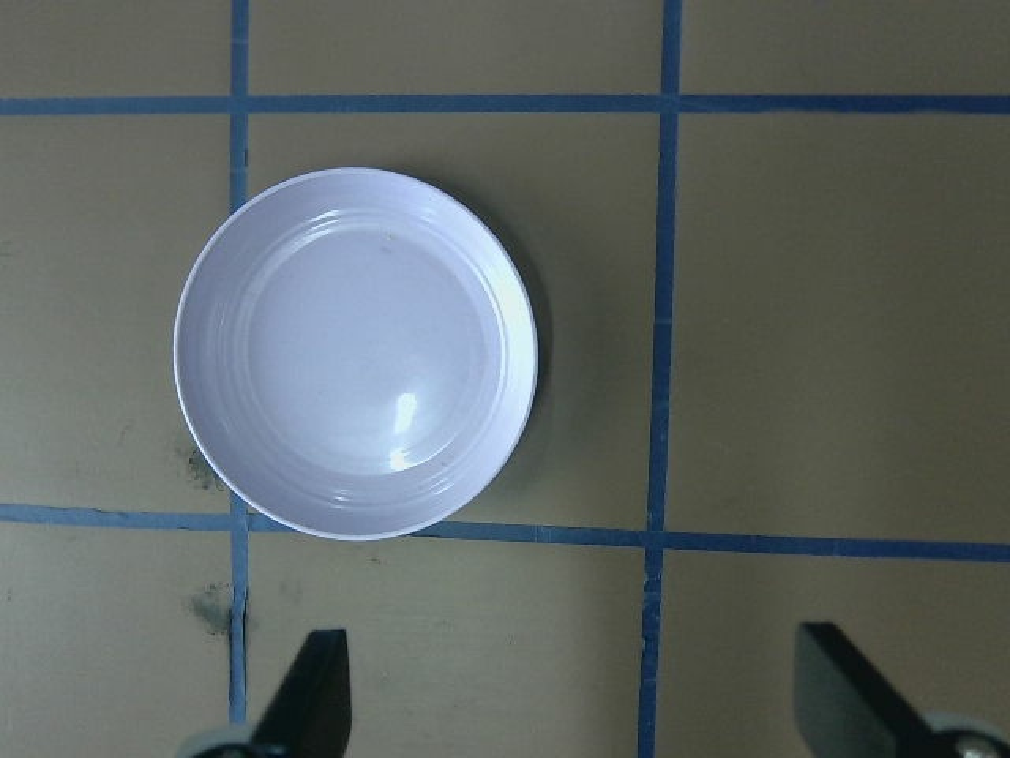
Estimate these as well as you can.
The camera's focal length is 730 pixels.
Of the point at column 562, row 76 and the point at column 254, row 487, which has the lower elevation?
The point at column 562, row 76
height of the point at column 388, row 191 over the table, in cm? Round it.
About 2 cm
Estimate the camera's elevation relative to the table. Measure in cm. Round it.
About 41 cm
